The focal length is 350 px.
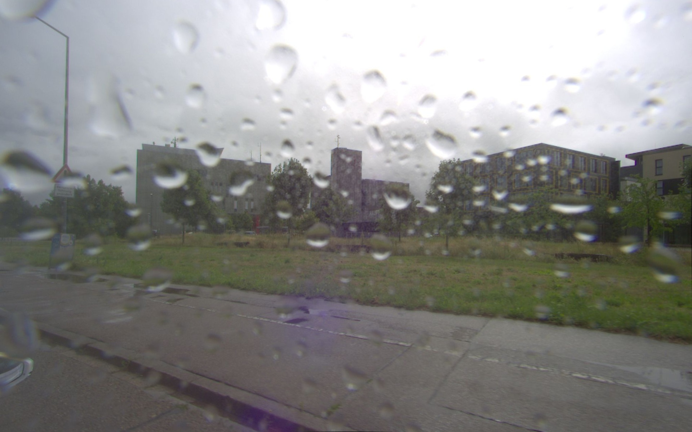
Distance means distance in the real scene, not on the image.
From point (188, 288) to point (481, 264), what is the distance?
12.0 m

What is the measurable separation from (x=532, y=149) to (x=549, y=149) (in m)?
2.61

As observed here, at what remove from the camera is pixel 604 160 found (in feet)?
222

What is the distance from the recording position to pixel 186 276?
388 inches

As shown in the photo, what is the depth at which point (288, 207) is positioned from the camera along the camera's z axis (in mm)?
26034

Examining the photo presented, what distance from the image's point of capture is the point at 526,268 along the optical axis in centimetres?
1387

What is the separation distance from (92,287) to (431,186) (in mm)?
16922

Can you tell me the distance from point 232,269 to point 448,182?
1307 centimetres

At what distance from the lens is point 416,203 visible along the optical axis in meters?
37.1

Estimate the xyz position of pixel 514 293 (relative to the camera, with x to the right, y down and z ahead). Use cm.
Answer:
(353, 143, 744)

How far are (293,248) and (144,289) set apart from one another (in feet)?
58.6

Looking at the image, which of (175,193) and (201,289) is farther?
(175,193)

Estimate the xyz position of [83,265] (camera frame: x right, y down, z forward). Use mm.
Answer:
(-9354, 1482, 12608)

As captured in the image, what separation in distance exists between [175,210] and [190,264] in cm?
2014

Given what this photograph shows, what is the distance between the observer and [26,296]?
742 cm

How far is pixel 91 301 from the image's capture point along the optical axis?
6792 millimetres

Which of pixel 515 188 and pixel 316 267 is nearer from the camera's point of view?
pixel 316 267

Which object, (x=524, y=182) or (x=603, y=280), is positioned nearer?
(x=603, y=280)

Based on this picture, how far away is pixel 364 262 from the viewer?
1596 centimetres

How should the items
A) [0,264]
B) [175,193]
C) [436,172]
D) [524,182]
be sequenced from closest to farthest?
[0,264]
[436,172]
[175,193]
[524,182]

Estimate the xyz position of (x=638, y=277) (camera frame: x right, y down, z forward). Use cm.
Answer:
(949, 171, 1151)

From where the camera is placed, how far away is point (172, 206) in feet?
102

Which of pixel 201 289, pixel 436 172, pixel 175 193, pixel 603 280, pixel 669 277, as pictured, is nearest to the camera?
pixel 201 289
